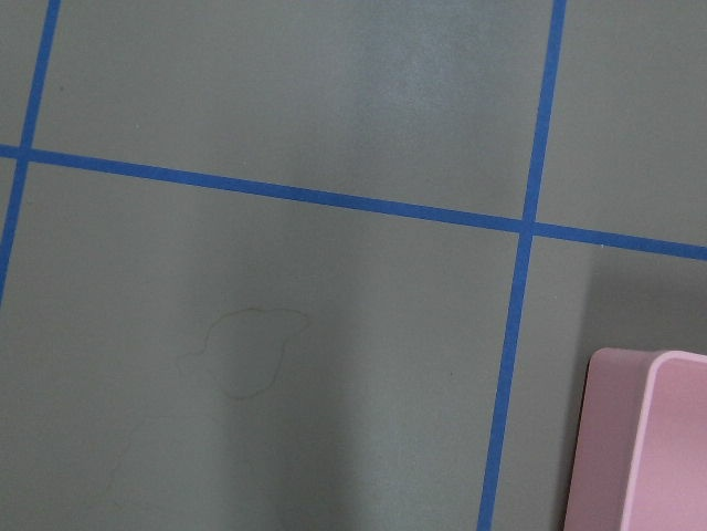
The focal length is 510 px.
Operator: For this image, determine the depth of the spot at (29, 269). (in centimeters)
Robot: about 40.1 centimeters
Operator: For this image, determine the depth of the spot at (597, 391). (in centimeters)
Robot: about 34.9 centimeters
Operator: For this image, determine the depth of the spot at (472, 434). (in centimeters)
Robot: about 37.8 centimeters
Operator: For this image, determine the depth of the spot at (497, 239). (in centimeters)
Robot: about 38.4 centimeters
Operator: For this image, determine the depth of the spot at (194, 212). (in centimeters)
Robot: about 39.6 centimeters
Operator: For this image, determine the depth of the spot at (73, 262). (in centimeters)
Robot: about 40.0 centimeters
